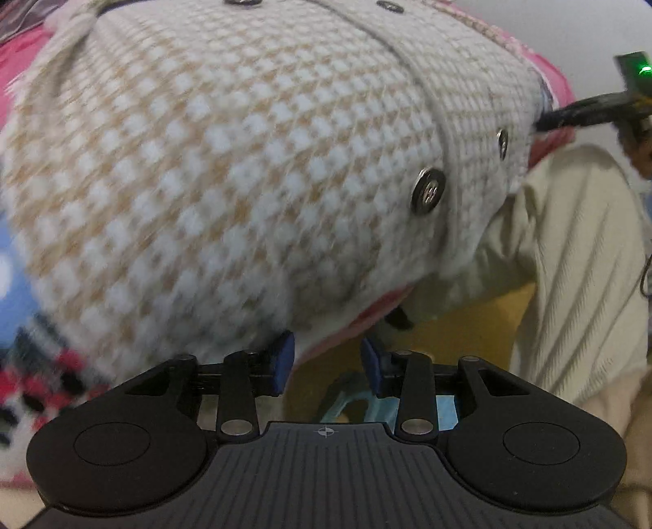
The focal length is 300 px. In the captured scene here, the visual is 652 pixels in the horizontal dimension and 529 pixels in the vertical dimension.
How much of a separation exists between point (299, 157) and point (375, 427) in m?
0.093

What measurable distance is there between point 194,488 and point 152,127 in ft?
0.345

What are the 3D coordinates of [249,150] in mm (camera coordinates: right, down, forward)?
(-27, -41, 99)

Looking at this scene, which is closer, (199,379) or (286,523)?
(286,523)

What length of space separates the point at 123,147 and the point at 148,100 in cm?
2.1

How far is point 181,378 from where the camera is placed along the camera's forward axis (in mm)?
80

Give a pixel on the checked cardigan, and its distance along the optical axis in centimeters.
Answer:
(244, 163), 9.9 centimeters

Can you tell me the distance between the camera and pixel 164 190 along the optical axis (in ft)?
0.283

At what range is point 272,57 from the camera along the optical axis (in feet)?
0.360

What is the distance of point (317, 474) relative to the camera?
1.92 inches

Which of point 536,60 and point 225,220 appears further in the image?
point 536,60

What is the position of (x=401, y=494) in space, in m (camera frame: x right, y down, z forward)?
(0.014, 0.042, 0.043)

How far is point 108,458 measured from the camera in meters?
0.042

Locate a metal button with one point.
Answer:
(427, 191)

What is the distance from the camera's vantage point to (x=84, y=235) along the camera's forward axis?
7.3 cm

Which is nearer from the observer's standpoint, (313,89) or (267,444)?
(267,444)

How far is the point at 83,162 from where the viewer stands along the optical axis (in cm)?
7.3

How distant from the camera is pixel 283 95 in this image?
0.349ft
